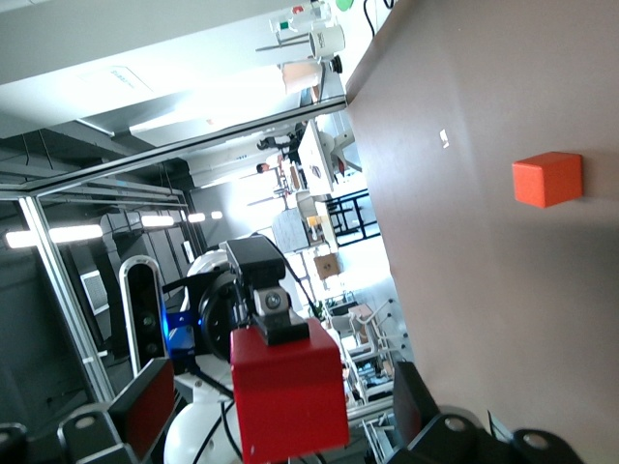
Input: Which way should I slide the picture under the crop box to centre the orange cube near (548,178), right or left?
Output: left
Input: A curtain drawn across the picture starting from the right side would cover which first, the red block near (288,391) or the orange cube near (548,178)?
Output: the orange cube
